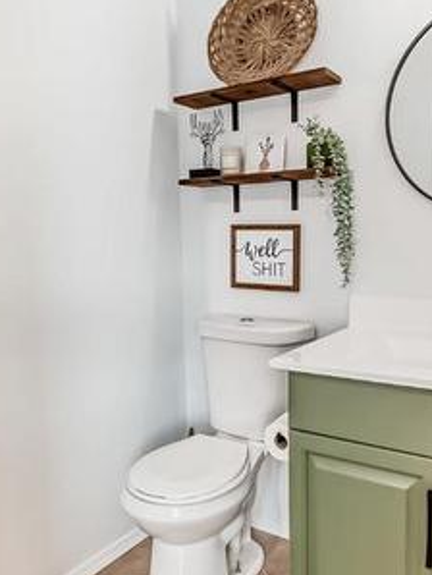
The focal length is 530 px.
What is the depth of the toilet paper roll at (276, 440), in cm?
157.2
